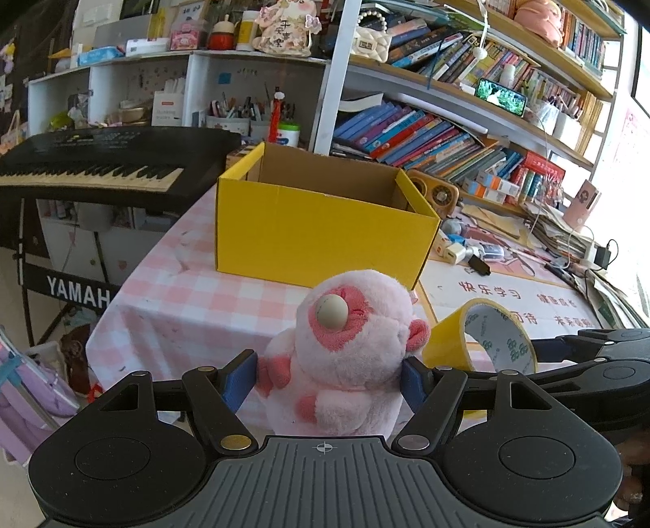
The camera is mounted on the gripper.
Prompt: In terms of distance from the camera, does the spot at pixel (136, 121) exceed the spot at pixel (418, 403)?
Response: yes

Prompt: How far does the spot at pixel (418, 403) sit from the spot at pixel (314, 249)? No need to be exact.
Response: It's about 246 mm.

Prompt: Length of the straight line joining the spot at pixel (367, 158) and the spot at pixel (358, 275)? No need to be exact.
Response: 757 mm or so.

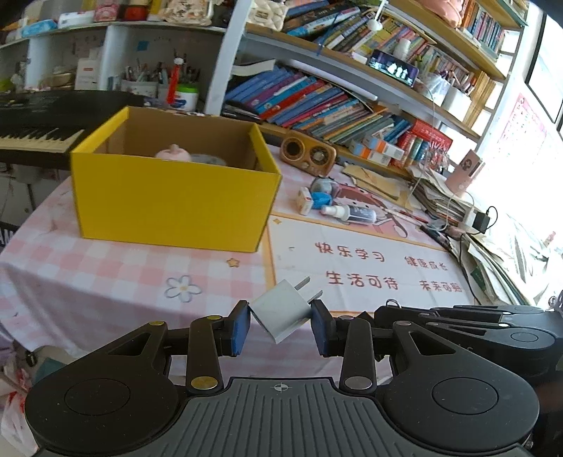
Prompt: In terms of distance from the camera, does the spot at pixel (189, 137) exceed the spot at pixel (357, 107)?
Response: no

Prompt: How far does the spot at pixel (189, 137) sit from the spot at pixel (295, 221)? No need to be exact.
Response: It's about 238 mm.

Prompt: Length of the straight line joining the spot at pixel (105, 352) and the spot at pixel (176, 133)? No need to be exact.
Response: 424 mm or so.

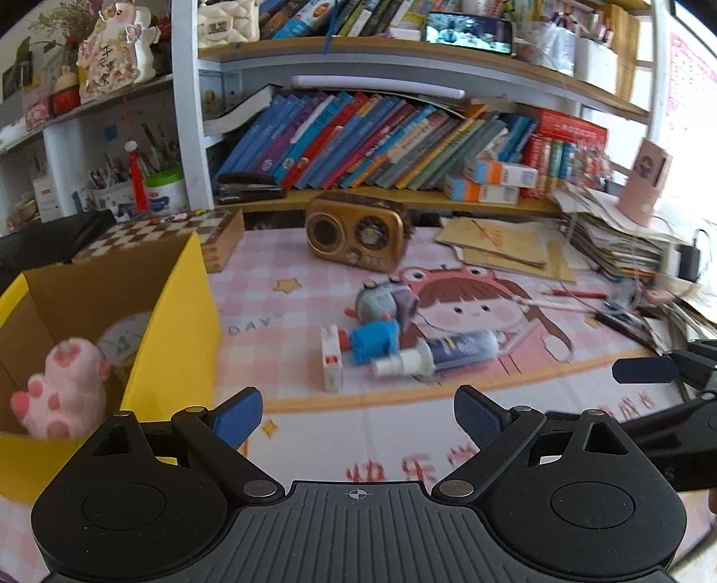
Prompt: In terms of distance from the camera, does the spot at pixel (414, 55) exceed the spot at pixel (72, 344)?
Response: yes

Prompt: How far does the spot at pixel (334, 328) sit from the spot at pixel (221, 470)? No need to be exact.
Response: It's about 239 mm.

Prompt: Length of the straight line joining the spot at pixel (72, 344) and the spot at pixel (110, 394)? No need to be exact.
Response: 60 mm or so.

